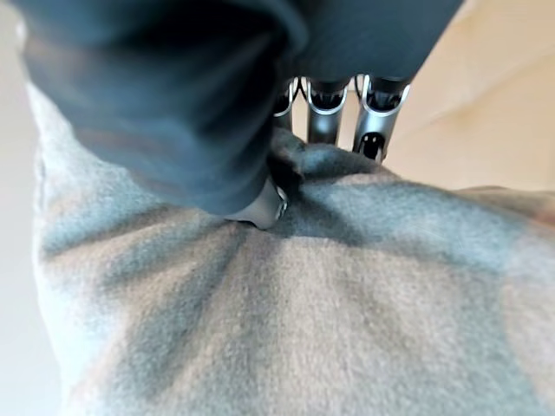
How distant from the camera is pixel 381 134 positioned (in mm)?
123

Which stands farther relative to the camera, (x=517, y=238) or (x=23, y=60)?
(x=517, y=238)

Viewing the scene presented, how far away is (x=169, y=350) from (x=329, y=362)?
1.73 inches

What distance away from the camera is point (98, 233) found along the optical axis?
0.091 metres

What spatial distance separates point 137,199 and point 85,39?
5.9cm

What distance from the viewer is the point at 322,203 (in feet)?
0.312

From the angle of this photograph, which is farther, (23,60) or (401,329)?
(401,329)

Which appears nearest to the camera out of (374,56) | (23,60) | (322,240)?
(23,60)

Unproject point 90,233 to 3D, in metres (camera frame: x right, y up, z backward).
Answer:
(-0.058, -0.004, -0.091)

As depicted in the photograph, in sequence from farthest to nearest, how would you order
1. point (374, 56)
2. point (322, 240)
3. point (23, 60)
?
1. point (322, 240)
2. point (374, 56)
3. point (23, 60)

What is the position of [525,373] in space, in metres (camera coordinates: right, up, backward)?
(0.068, -0.039, -0.070)

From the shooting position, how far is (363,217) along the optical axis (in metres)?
0.089

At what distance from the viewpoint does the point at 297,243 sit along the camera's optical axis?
9.3 cm

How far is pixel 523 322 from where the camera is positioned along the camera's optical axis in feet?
0.243

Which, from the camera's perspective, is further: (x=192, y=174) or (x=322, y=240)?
(x=322, y=240)

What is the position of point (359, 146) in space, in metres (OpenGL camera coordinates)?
(0.046, 0.036, -0.133)

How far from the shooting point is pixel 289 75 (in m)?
0.072

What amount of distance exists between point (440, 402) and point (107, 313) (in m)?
0.092

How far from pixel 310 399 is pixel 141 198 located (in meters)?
0.080

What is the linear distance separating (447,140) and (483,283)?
0.452 meters

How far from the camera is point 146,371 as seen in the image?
0.073 meters

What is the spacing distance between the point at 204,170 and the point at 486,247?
8.4cm

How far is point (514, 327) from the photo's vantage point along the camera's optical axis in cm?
7.4
